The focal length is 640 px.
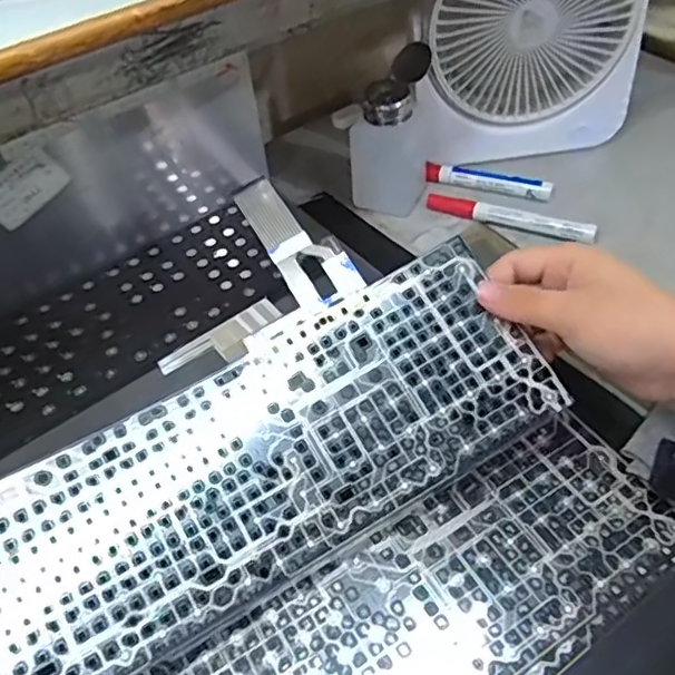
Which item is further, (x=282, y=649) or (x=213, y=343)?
(x=213, y=343)

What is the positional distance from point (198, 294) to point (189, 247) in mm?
63

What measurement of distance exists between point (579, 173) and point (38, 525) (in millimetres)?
517

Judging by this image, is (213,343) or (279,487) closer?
(279,487)

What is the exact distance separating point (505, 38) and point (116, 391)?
41.1 cm

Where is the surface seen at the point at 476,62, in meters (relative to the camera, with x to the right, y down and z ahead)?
(0.117, -0.232, 0.544)

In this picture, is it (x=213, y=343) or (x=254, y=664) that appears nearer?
(x=254, y=664)

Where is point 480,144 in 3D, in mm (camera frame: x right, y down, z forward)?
(130, -176, 586)

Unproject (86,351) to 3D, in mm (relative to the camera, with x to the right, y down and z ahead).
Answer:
(-188, 10, 482)

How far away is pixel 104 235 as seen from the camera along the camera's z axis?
1.883ft

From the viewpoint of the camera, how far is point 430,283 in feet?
1.288

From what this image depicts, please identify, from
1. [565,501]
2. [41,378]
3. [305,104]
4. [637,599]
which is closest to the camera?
[637,599]

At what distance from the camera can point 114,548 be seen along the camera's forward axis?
0.333 meters

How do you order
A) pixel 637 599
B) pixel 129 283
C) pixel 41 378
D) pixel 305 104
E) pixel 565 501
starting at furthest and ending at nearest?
pixel 305 104 → pixel 129 283 → pixel 41 378 → pixel 565 501 → pixel 637 599

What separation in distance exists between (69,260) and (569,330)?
41.5 cm

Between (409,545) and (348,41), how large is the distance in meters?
0.570

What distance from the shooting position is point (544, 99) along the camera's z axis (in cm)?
56.0

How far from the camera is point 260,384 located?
0.377m

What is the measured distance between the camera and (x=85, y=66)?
0.281 metres

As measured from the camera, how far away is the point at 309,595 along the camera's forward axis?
349 mm

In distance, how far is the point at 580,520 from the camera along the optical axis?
36.4 cm

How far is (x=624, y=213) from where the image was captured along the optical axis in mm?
559

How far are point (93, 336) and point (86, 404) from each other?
0.064 meters
